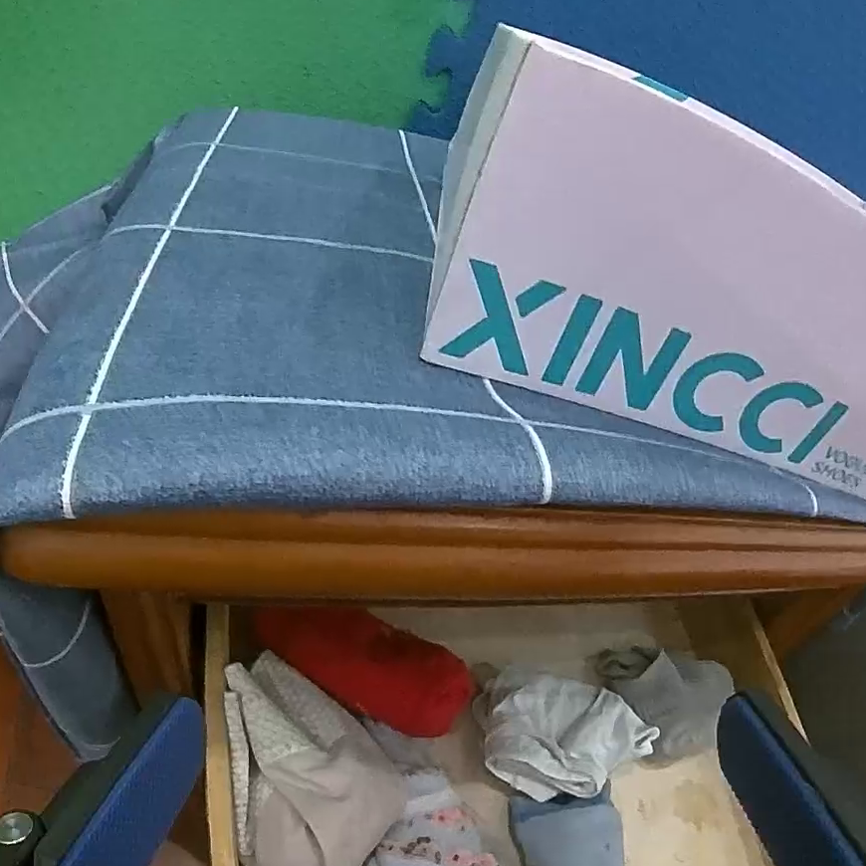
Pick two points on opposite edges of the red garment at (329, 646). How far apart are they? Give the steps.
Physical size ≈ 12.7 cm
Opposite edges: (256, 612), (463, 709)
Apparent size = √((463 - 256)² + (709 - 612)²) = 229 px
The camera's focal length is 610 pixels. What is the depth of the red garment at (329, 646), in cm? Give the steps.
Distance = focal length × physical size / apparent size = 610 × 12.7 / 229 = 33.8 cm
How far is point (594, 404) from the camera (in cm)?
21.9
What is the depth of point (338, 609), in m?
0.34
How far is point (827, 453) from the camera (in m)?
0.23
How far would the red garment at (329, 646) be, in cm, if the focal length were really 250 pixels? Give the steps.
Distance = focal length × physical size / apparent size = 250 × 12.7 / 229 = 13.9 cm
